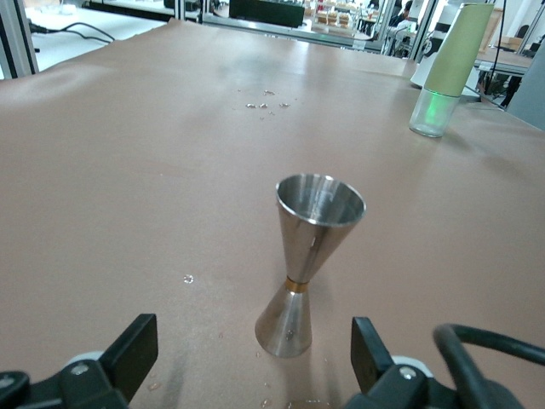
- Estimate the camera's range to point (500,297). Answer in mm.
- 304mm
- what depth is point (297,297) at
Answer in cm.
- 21.2cm
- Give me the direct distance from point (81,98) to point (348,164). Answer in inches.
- 18.1in
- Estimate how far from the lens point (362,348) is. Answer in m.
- 0.128m
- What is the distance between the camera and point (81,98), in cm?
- 55.4cm
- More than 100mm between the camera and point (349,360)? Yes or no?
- yes
